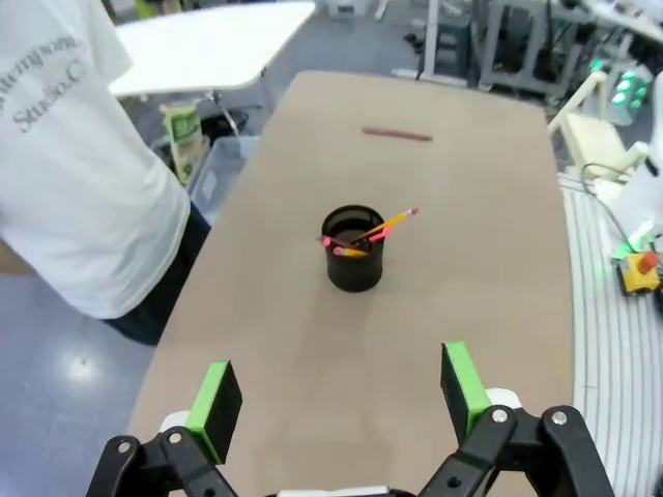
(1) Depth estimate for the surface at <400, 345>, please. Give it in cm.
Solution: 49.5
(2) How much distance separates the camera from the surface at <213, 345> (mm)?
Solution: 509
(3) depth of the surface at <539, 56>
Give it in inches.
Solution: 79.6
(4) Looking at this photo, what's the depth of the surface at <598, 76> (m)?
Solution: 0.916
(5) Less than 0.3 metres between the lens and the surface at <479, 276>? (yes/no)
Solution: No
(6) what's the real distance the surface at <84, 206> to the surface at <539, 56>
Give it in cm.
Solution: 267.3
